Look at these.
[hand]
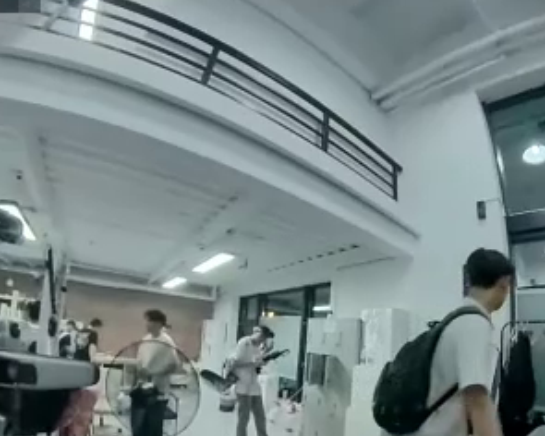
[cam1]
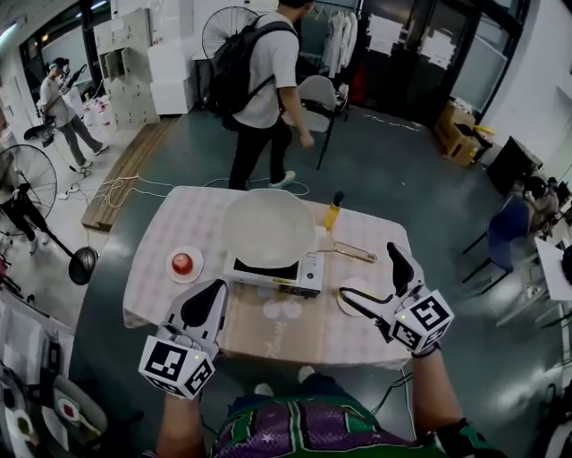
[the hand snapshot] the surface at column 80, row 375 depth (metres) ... 0.23
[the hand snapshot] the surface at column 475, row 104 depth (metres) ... 3.41
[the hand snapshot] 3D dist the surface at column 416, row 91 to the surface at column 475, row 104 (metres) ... 0.86
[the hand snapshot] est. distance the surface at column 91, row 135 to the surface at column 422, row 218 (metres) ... 3.57
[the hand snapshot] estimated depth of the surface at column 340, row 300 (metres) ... 4.05
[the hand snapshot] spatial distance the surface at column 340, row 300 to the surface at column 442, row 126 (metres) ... 2.96
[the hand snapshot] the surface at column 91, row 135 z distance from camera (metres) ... 1.82
